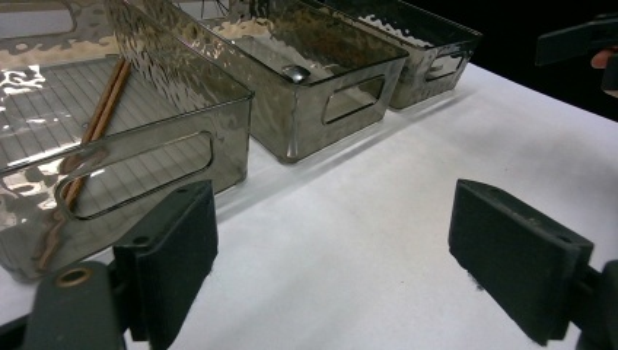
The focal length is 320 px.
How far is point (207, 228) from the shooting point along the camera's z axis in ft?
0.303

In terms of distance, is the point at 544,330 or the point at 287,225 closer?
the point at 544,330

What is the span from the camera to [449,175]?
0.988 feet

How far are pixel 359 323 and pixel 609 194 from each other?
0.321 meters

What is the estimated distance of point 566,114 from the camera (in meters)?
0.459

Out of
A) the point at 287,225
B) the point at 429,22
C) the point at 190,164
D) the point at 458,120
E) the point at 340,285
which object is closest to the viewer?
the point at 340,285

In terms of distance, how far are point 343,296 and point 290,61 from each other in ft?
1.099

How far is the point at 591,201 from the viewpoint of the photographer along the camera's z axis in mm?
307

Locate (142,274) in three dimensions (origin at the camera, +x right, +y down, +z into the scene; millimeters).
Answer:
(-33, 20, 63)

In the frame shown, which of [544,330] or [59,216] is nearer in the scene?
[544,330]

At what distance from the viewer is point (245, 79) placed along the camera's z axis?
26.1 centimetres

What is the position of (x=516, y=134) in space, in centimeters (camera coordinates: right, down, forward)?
(25.9, -4.9, 38.7)

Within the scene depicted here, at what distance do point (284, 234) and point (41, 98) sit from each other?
0.858ft

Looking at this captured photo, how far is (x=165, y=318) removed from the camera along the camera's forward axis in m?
0.068

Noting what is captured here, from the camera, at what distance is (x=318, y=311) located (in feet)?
0.602

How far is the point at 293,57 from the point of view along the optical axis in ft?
1.431

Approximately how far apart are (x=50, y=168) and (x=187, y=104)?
15.7cm
